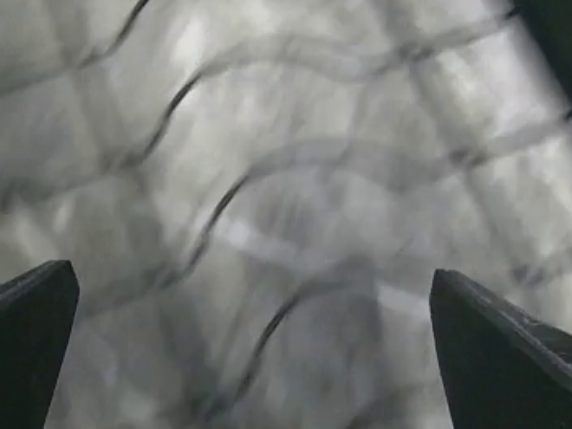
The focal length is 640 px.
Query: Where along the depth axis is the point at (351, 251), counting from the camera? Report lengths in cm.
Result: 19.4 cm
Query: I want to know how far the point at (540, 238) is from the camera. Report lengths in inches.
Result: 7.7 in
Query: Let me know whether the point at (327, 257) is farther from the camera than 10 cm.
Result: yes
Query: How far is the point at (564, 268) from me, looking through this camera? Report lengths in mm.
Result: 193 mm
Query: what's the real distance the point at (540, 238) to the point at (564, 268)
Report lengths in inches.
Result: 0.5 in
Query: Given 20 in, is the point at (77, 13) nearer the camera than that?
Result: yes
